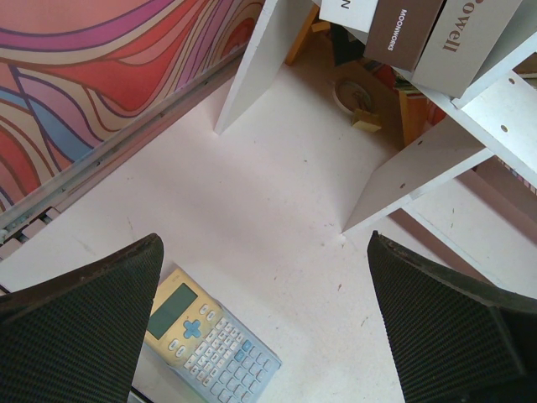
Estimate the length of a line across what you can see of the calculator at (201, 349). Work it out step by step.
Physical span ≈ 8.0 cm
Edge pixels: (178, 375), (232, 316)
Span in the image = √((232 − 178)² + (375 − 316)²) = 80 px
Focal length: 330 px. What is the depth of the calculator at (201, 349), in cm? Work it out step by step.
Depth = focal length × physical span ÷ span in the image = 330 × 8.0 ÷ 80 = 33.0 cm
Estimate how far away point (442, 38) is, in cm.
24.1
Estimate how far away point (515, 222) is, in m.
0.46
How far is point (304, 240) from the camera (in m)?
0.47
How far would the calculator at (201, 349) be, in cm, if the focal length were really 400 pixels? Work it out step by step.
Depth = focal length × physical span ÷ span in the image = 400 × 8.0 ÷ 80 = 40.0 cm
